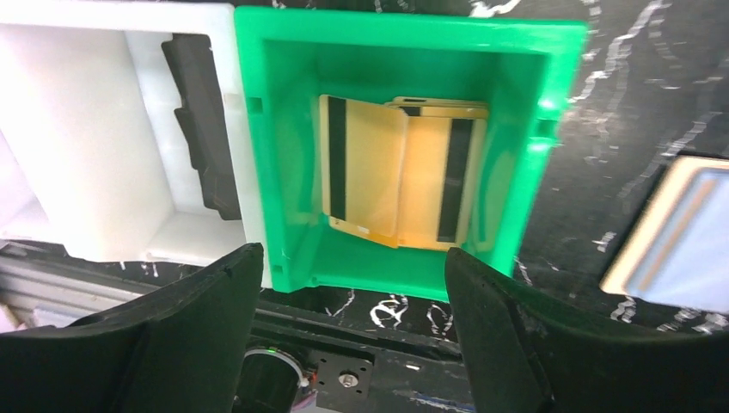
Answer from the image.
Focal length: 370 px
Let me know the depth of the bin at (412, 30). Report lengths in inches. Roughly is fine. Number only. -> 5
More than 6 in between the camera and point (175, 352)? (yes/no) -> No
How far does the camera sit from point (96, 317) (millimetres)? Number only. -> 79
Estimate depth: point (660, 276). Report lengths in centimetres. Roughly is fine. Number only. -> 24
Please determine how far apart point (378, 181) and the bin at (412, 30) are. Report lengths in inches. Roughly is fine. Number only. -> 5
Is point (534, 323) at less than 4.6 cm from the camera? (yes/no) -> No
